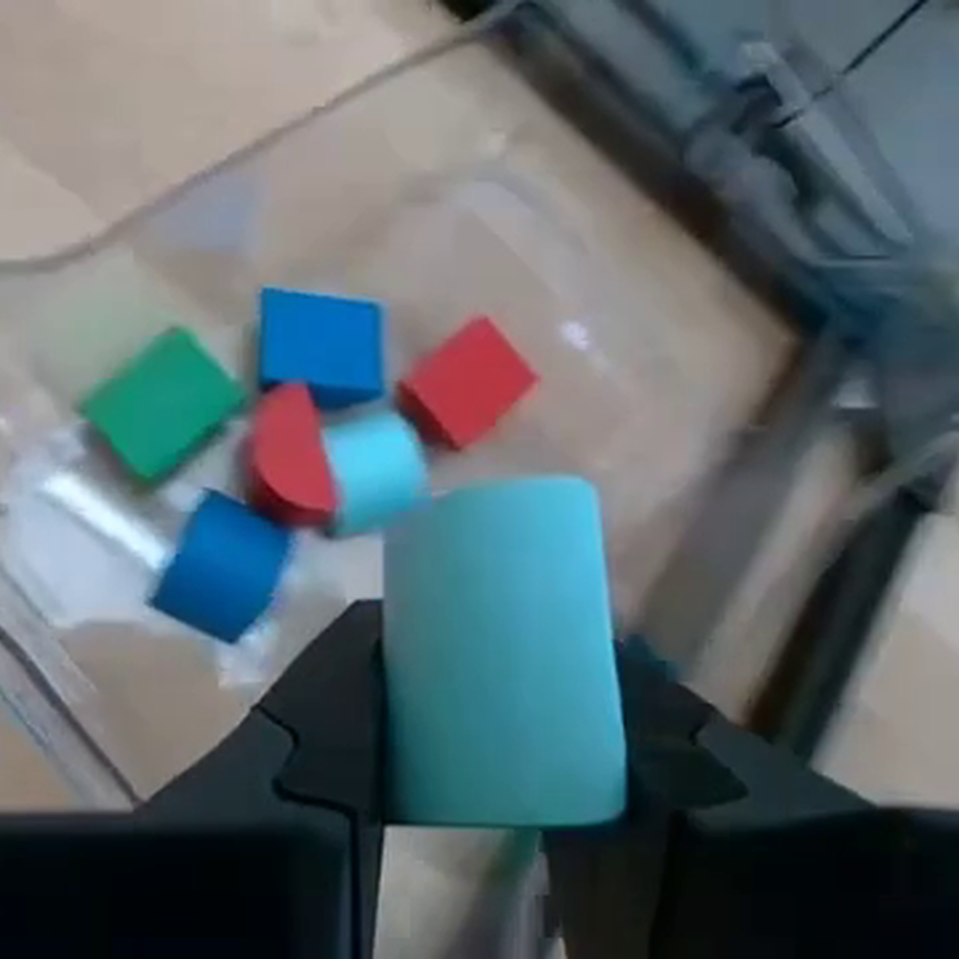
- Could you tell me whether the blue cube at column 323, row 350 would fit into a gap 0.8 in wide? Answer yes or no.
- no
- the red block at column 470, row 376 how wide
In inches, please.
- 1.2 in
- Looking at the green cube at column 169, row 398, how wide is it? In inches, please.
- 1.5 in
